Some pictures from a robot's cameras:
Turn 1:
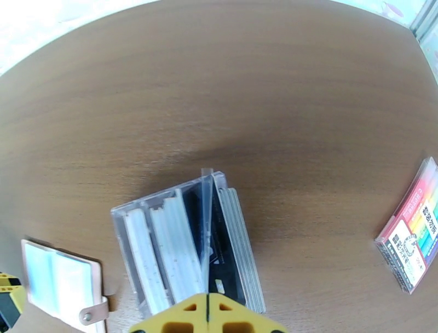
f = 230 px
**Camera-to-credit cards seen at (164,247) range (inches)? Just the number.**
6.0

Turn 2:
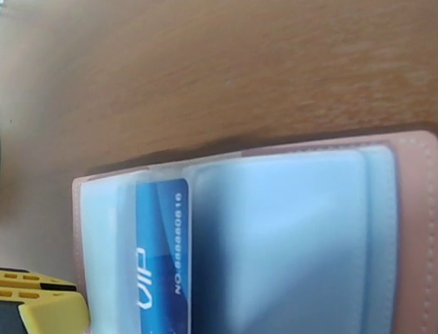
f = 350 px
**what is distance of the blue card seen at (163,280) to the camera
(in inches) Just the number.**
4.4

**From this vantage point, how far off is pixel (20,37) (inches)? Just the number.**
12.6

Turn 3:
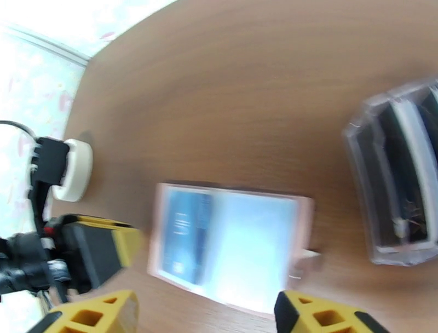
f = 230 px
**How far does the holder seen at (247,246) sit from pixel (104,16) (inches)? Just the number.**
23.0

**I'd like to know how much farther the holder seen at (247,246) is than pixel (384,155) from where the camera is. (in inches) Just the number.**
2.9

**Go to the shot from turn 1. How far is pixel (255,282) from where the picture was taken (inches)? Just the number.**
5.7

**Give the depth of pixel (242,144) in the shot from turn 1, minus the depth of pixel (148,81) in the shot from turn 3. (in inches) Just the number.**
-3.6

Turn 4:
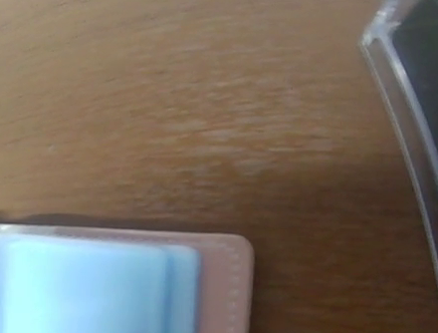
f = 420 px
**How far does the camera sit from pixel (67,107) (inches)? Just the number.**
5.0

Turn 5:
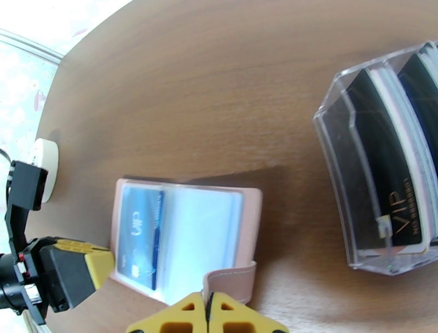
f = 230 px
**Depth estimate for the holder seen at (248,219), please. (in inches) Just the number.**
5.8

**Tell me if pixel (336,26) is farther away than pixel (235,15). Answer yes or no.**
no

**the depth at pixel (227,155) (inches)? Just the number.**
6.8

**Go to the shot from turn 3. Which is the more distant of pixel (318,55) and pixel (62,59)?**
pixel (62,59)

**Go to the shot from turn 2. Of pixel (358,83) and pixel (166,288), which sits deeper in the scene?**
pixel (166,288)

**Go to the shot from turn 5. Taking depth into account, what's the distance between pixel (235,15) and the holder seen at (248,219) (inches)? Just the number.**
7.9

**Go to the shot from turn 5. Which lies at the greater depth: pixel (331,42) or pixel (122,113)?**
pixel (122,113)

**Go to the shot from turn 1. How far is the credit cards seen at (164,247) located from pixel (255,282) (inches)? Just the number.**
2.6

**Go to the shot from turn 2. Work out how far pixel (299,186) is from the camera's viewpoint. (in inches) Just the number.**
3.7

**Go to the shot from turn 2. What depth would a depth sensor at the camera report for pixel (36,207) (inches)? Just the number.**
8.6

